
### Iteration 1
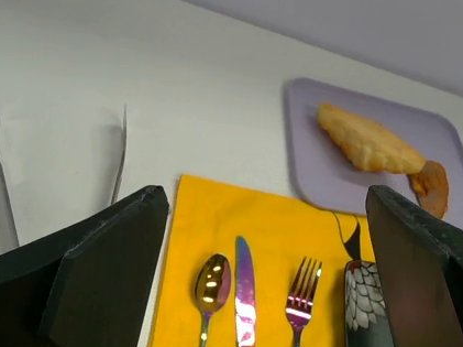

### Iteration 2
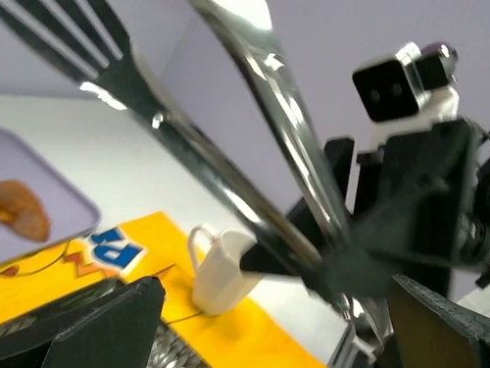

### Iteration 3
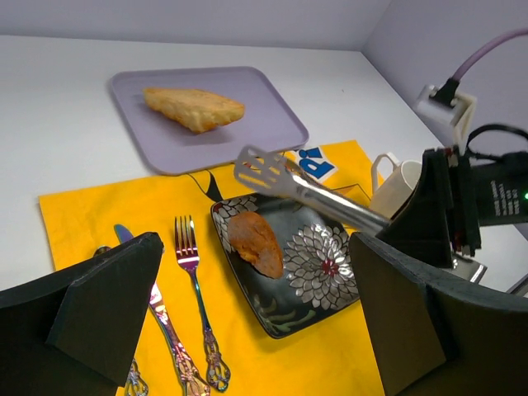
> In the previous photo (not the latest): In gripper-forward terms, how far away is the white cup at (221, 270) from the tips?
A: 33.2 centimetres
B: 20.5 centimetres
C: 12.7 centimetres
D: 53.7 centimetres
B: 20.5 centimetres
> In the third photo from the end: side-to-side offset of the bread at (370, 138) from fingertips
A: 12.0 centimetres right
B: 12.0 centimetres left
A: 12.0 centimetres right
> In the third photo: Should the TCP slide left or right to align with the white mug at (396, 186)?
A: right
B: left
A: right
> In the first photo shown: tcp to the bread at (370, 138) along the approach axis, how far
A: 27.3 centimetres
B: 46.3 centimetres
A: 27.3 centimetres
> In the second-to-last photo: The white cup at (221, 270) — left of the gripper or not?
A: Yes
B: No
A: Yes
